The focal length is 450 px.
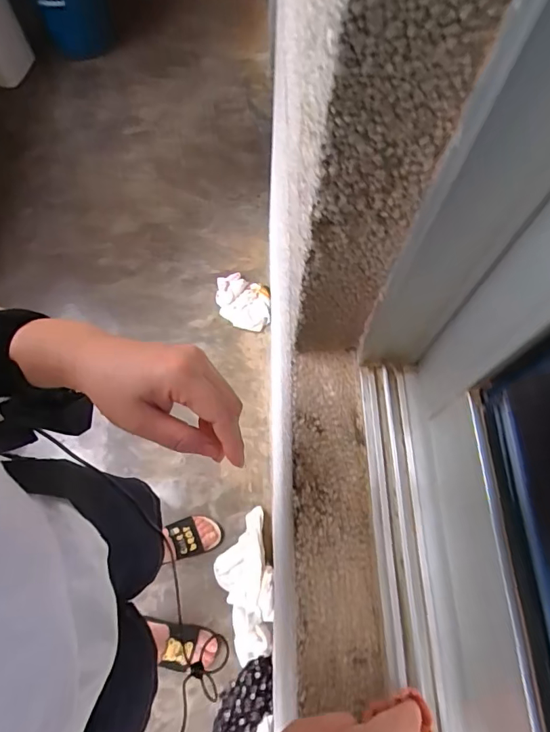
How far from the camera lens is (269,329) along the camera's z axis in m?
1.429

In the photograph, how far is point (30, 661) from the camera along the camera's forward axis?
0.815ft

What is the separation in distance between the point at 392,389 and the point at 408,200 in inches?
7.65

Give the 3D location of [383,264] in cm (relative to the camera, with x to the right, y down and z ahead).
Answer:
(6.9, -6.5, 29.0)

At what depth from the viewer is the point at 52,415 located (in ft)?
1.170

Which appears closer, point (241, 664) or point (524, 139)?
point (524, 139)

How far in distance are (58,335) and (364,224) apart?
0.220 meters

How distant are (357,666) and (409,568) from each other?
77mm

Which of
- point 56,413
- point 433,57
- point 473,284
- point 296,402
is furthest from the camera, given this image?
point 296,402

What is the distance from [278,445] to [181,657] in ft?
1.880

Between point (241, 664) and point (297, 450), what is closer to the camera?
point (297, 450)

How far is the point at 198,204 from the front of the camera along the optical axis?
161.1 cm

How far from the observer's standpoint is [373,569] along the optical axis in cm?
34.3

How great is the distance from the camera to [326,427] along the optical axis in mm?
388

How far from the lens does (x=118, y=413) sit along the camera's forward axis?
29.9 centimetres

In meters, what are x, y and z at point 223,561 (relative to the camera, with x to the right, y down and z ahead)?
(-0.131, 0.502, 1.163)

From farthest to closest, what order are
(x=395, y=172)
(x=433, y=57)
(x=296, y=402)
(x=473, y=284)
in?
(x=296, y=402)
(x=473, y=284)
(x=395, y=172)
(x=433, y=57)

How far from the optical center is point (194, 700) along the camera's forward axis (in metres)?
1.077

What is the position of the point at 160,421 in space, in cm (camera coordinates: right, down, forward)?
(-7.4, 3.6, 29.3)

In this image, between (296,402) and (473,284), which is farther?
(296,402)

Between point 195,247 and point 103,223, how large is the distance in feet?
1.046

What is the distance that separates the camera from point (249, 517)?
3.926 ft

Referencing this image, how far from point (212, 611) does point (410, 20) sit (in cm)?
124.9
